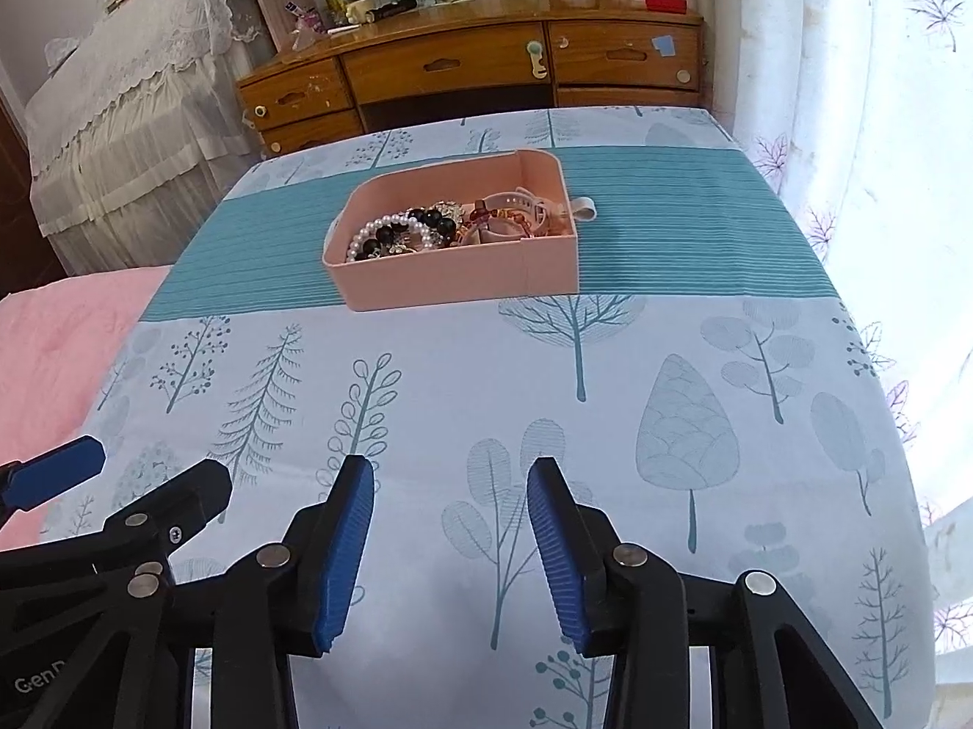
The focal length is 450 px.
<question>Determine the physical width of the pink box.
Options: 33.2 centimeters | 18.8 centimeters</question>
<answer>18.8 centimeters</answer>
<question>what is distance of the pink box to the camera
Options: 27.9 centimeters | 13.0 centimeters</question>
<answer>27.9 centimeters</answer>
<question>Looking at this photo, what's the depth of the wooden dresser?
Options: 150.1 centimeters | 91.9 centimeters</question>
<answer>91.9 centimeters</answer>
